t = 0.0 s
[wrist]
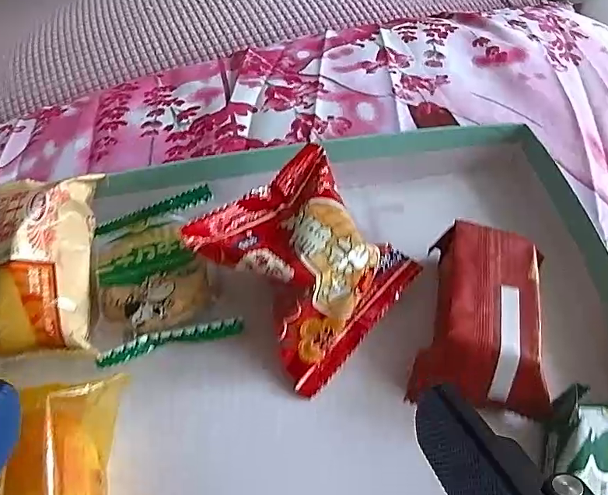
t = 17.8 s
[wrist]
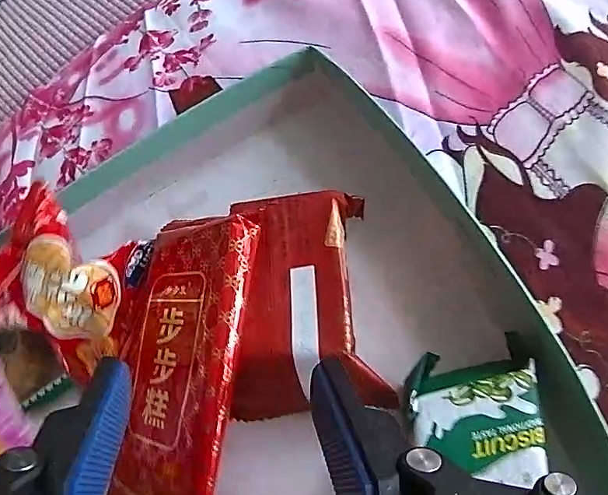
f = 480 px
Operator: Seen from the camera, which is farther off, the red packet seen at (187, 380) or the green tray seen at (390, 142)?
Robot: The green tray.
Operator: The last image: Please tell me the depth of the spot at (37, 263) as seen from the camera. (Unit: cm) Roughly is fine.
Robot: ~15 cm.
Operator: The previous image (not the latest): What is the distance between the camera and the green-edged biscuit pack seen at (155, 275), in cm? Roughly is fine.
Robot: ~19 cm.
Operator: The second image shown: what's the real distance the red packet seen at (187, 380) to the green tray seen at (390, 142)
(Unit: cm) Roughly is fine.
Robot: ~11 cm.
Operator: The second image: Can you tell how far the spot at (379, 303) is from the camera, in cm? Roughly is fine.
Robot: ~16 cm.
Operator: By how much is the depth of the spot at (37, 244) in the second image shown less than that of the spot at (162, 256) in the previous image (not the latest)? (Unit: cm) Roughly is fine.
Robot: 4 cm.
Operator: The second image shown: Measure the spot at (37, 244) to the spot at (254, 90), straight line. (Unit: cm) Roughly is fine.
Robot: ~11 cm.
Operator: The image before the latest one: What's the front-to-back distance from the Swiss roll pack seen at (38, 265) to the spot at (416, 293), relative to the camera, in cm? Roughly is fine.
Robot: ~3 cm.
